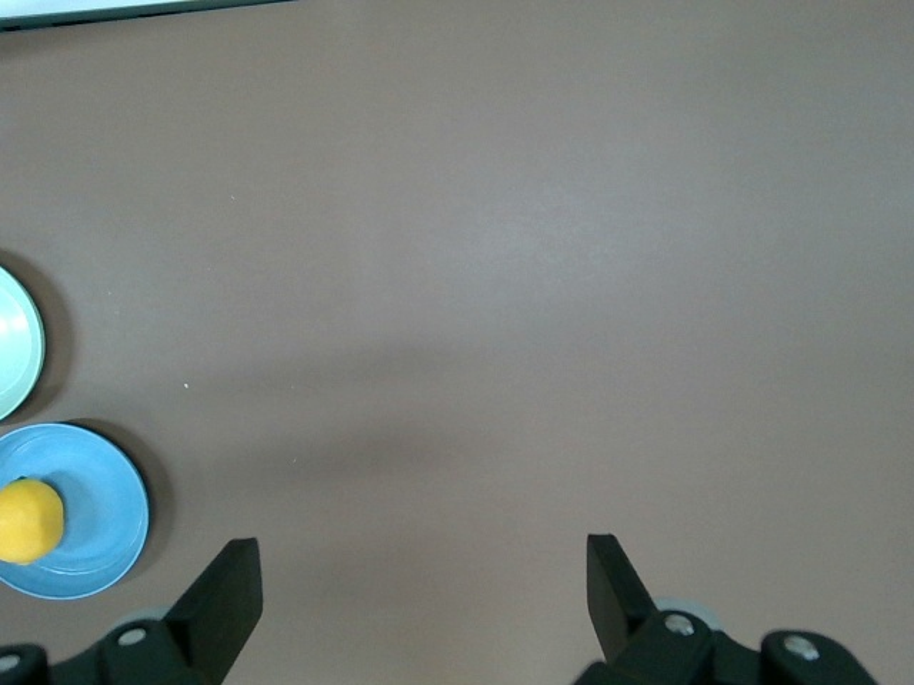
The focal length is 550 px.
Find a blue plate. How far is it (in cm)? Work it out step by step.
Position in the image: (93, 477)
Opposite edges: (74, 427), (74, 598)
Apparent size = 598 - 427 = 171 px
Real size ≈ 19.4 cm
Depth = focal length × real size / apparent size = 550 × 19.4 / 171 = 62.4 cm
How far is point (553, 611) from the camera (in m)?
0.633
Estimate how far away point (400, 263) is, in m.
0.590
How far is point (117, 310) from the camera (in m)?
0.597
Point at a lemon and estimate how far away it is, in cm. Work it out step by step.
Position in the image: (30, 503)
Opposite edges: (32, 480), (32, 561)
Apparent size = 561 - 480 = 81 px
Real size ≈ 8.5 cm
Depth = focal length × real size / apparent size = 550 × 8.5 / 81 = 57.7 cm
